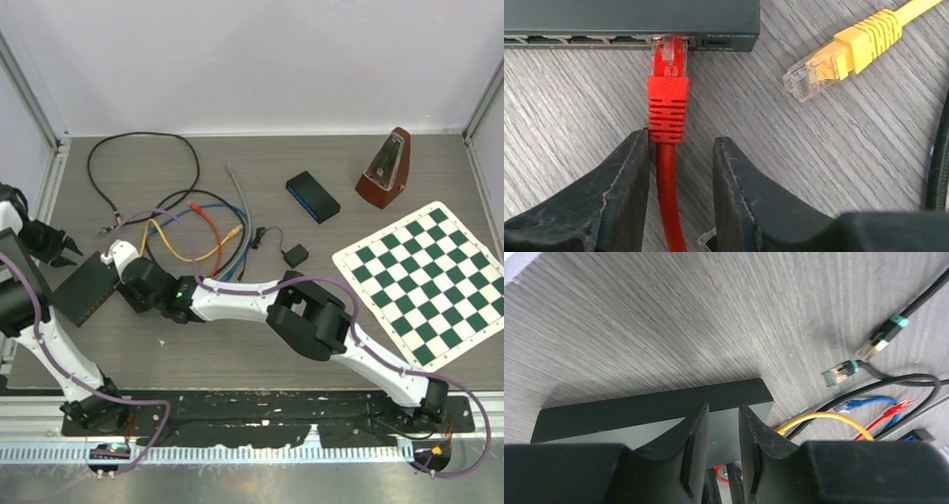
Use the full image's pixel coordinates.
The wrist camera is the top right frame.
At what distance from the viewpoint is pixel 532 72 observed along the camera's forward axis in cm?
15.3

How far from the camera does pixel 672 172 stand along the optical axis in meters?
0.144

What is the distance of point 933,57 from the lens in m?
0.161

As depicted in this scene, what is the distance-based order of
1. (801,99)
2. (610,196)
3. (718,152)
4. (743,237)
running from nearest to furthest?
(743,237) → (610,196) → (718,152) → (801,99)

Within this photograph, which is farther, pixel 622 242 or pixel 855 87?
pixel 855 87

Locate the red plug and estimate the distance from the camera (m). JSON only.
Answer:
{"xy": [668, 88], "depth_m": 0.137}

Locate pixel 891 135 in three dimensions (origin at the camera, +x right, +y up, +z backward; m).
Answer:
(0.057, -0.003, -0.158)

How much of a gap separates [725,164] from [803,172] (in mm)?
50

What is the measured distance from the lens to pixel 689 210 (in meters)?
0.153

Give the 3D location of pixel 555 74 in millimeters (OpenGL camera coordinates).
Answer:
(-63, 19, -154)

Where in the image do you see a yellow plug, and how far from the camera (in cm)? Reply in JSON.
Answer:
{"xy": [842, 53], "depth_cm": 14.5}

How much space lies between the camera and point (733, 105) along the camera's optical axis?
0.156 meters

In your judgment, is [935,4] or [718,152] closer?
[718,152]

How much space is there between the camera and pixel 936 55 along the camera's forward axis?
161 mm

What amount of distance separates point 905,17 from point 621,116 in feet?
0.343

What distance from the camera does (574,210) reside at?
0.081 meters

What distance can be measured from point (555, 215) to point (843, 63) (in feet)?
0.344

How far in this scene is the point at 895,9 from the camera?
0.509ft

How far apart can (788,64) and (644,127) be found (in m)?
0.056
